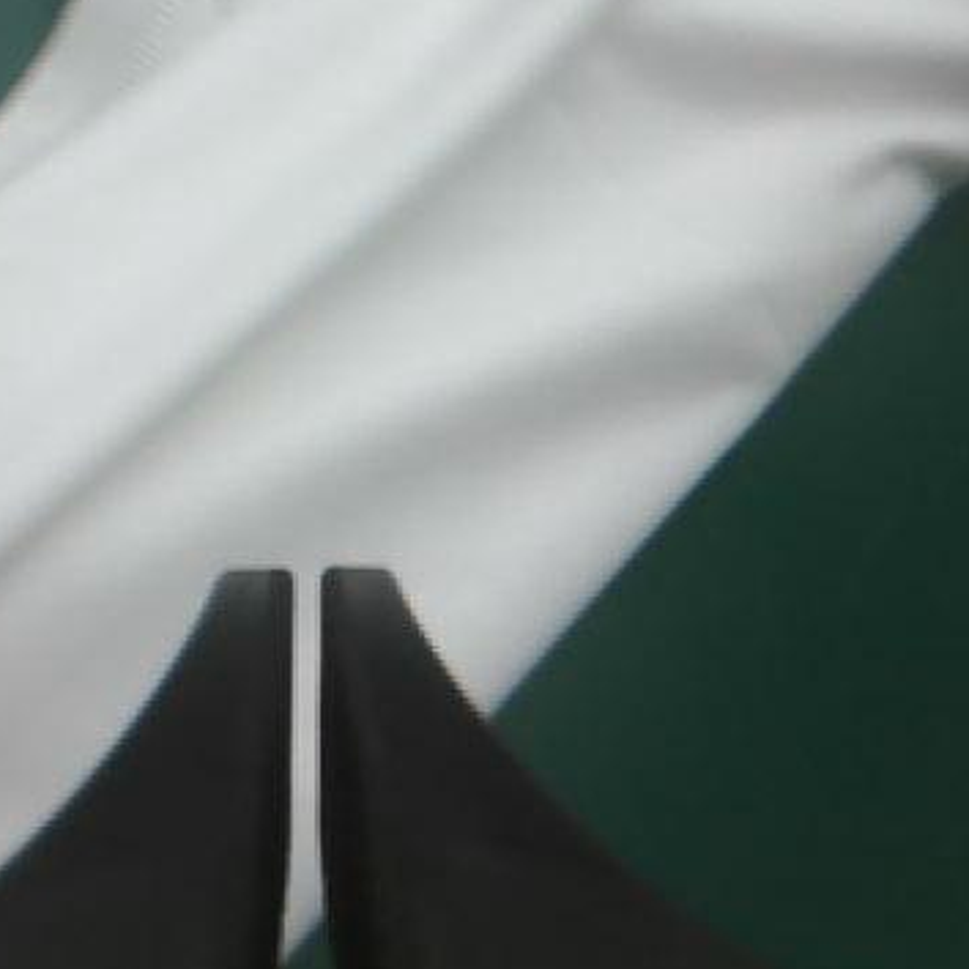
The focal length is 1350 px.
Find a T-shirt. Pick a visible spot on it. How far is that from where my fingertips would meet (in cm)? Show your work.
Where the fingertips would meet: at (321, 663), depth ≈ 12.0 cm
T-shirt: at (261, 266), depth ≈ 25.9 cm
Forward = object depth - fingertip depth = 25.9 - 12.0 = 13.9 cm
Right of the fingertips ≈ -1.0 cm
Down from the fingertips ≈ -3.9 cm
Distance = √(forward² + right² + down²) = √(13.9² + (-1.0)² + (-3.9)²) = 14.5 cm
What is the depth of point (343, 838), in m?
0.094
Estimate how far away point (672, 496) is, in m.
0.287
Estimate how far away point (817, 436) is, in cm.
30.3
